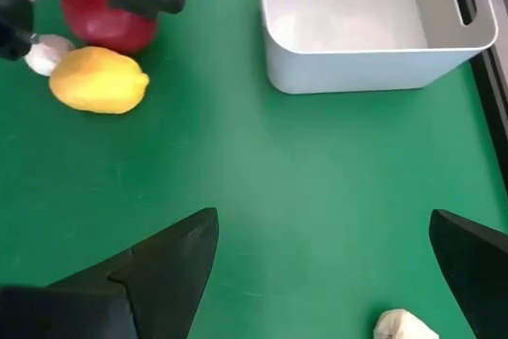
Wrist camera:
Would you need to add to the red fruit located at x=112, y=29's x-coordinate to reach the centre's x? Yes.
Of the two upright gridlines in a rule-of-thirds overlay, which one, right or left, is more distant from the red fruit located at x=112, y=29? Right.
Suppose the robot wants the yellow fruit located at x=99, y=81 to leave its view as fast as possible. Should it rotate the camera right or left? Right.
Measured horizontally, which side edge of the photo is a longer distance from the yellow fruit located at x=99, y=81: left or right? Right.
